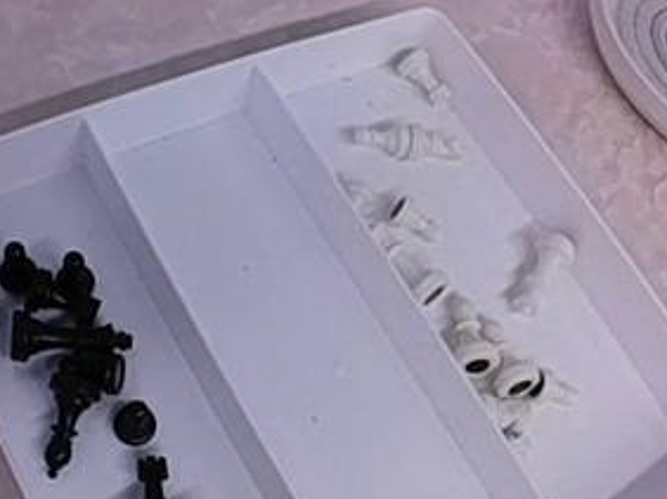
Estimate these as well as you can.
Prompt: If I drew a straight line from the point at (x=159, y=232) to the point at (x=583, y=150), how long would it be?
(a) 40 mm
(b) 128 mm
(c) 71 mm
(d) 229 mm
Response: d

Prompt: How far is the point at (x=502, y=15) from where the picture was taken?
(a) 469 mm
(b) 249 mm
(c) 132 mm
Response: a

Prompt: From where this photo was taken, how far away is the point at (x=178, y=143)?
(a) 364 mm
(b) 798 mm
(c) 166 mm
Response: a

